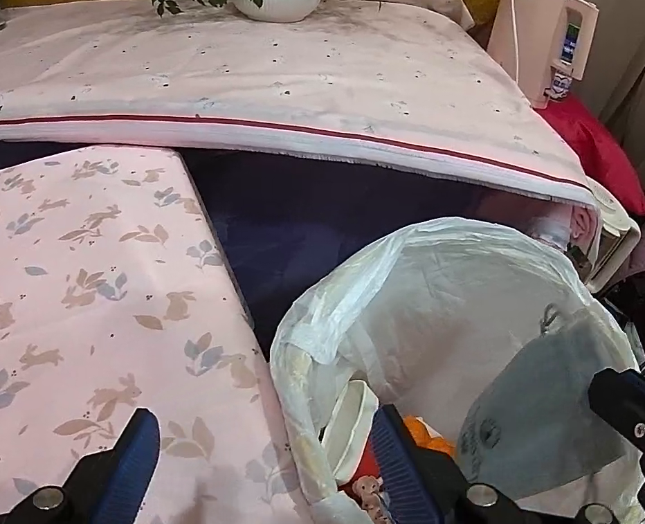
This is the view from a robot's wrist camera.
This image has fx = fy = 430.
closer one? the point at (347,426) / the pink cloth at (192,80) The point at (347,426)
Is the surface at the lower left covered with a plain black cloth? No, it's pale pink with a print.
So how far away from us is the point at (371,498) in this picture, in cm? 28.6 centimeters
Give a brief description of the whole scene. A container lined with a white plastic bag holds a grey pouch and some small colourful items, with dark gripper parts reaching in from the bottom edge. To its left is a surface covered in pale pink fabric printed with rabbits and leaves. Behind them is another surface under a light cloth with a red stripe, with a white pot at its back edge.
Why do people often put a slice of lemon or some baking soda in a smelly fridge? They help reduce or mask unpleasant odours.
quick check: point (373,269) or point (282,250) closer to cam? Point (373,269)
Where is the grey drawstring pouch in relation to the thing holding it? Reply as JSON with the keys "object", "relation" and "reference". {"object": "grey drawstring pouch", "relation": "in", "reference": "white plastic-lined bin"}
